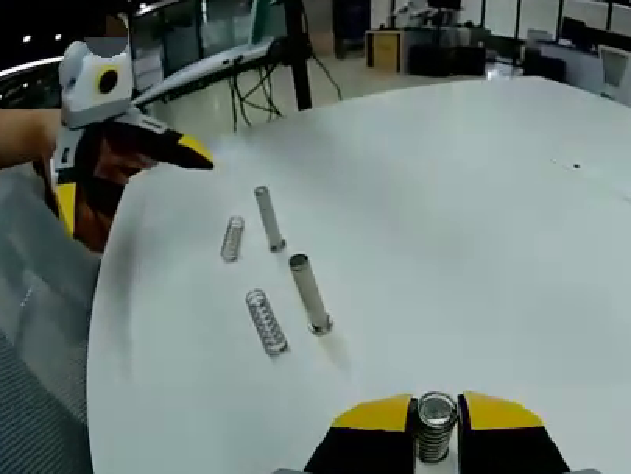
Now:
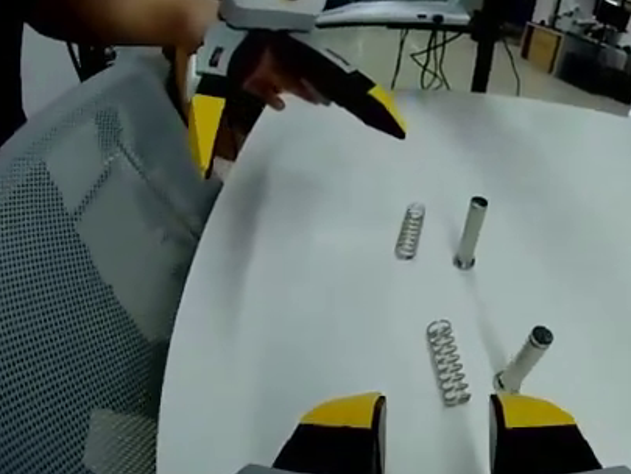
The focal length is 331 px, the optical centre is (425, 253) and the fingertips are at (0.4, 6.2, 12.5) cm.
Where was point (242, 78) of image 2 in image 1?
[92, 168]
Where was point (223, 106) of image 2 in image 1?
[75, 188]
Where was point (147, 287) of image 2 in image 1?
[63, 372]
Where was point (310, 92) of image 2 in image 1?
[143, 160]
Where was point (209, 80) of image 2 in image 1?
[63, 173]
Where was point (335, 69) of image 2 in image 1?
[152, 134]
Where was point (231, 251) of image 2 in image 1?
[115, 307]
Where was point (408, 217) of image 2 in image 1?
[230, 229]
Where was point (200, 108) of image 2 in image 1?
[62, 196]
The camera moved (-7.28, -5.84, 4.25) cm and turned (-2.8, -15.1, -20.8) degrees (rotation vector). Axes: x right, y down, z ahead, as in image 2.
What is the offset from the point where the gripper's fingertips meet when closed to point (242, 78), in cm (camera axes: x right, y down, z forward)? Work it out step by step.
Match in image 1: (92, 168)
Lens distortion: too large to triangulate
Estimated depth ≈ 21.1 cm
Right of the camera ≈ -14.9 cm
Down from the camera ≈ -14.2 cm
Offset = (right, down, depth) − fingertips = (-14.9, -14.2, 21.1) − (0.4, 6.2, 12.5) = (-15.3, -20.4, 8.6) cm
Would closing now pinch that exact spot? no
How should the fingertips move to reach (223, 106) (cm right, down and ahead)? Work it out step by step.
Match in image 1: (75, 188)
Lens distortion: too large to triangulate
Estimated depth ≈ 14.5 cm
Right of the camera ≈ -11.2 cm
Down from the camera ≈ -8.1 cm
Offset = (right, down, depth) − fingertips = (-11.2, -8.1, 14.5) − (0.4, 6.2, 12.5) = (-11.6, -14.3, 2.0) cm
Would closing now pinch that exact spot? no
